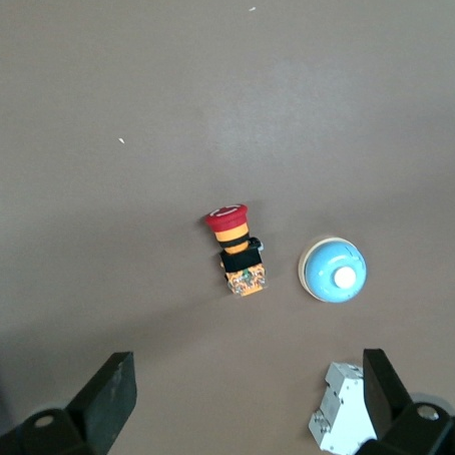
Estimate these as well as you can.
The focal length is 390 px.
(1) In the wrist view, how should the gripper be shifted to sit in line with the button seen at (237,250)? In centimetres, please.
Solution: left 2.1 cm / up 0.9 cm
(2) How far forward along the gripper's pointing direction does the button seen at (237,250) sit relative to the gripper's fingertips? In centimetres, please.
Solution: approx. 17.9 cm
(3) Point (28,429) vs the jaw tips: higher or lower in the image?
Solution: lower
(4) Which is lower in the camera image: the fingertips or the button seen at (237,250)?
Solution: the fingertips
